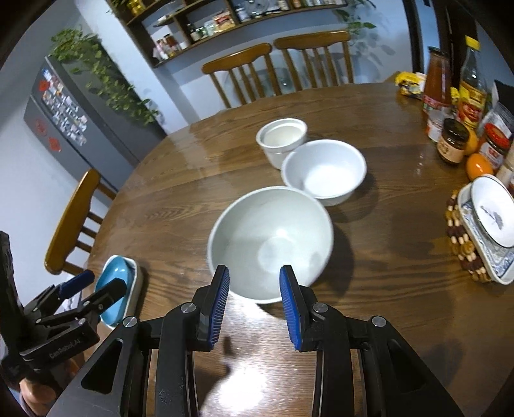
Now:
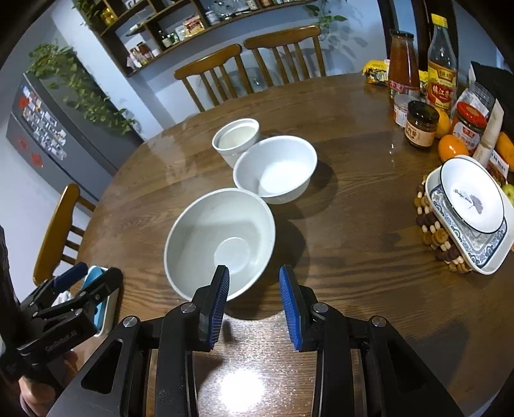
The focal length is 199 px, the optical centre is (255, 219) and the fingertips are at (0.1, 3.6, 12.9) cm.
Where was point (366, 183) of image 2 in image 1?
[404, 193]
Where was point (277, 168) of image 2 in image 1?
[323, 171]
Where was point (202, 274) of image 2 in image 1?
[245, 271]
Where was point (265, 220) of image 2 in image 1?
[318, 221]
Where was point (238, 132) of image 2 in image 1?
[283, 131]
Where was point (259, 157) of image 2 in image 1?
[305, 159]
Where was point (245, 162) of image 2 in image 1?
[292, 161]
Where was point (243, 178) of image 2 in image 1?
[292, 178]
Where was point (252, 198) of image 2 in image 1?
[306, 198]
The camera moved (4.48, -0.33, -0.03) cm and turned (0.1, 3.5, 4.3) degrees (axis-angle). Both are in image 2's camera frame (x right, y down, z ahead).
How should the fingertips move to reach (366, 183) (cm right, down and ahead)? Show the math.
In image 1: (404, 193)
Lens distortion: too large to triangulate
Depth by eye ≈ 23.8 cm
Right of the camera ≈ 15.2 cm
Down from the camera ≈ -5.0 cm
Offset = (right, down, depth) - fingertips = (15.2, -5.0, 23.8) - (0.1, 3.6, 12.9) = (15.1, -8.6, 10.9) cm
Is that point where the fingertips would close? no
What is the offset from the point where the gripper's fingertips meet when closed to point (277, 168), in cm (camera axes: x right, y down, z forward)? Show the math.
In image 1: (323, 171)
Lens distortion: too large to triangulate
Depth by eye ≈ 29.7 cm
Right of the camera ≈ 3.5 cm
Down from the camera ≈ -7.8 cm
Offset = (right, down, depth) - fingertips = (3.5, -7.8, 29.7) - (0.1, 3.6, 12.9) = (3.4, -11.4, 16.8) cm
Is that point where the fingertips would close? no
